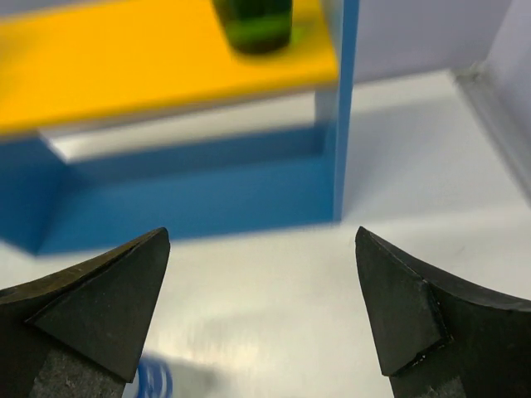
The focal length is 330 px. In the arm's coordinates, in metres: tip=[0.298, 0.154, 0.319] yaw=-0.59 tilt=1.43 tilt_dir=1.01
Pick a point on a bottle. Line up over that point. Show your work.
Bottle: pixel (257, 25)
Going straight down, the gripper lands at: (311, 338)
Error right in the picture ~ -0.010 m
Error up in the picture ~ 0.193 m
Picture right, in the arm's axes = (cos(yaw), sin(yaw)) = (cos(-0.59), sin(-0.59)) = (0.831, -0.556)
Picture up, in the arm's axes = (-sin(yaw), cos(yaw)) = (0.556, 0.831)
Move = error right * picture right + error up * picture up = -0.010 * (0.831, -0.556) + 0.193 * (0.556, 0.831) = (0.099, 0.166) m
New position = tip + move = (0.298, 0.154) + (0.099, 0.166) = (0.397, 0.320) m
Length of the move = sqrt(0.099**2 + 0.166**2) = 0.193 m
Lined up before the move (within 0.02 m)? 0.193 >= 0.02, so no
